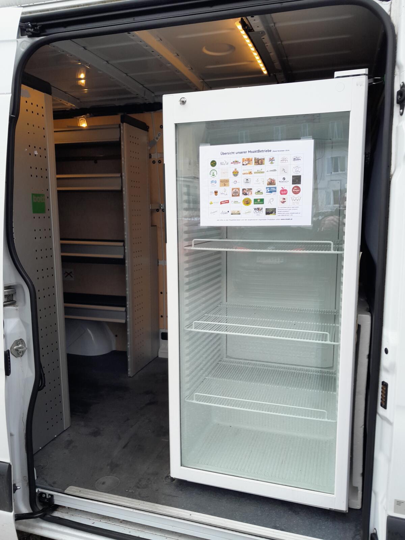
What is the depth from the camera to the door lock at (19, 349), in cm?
161.8
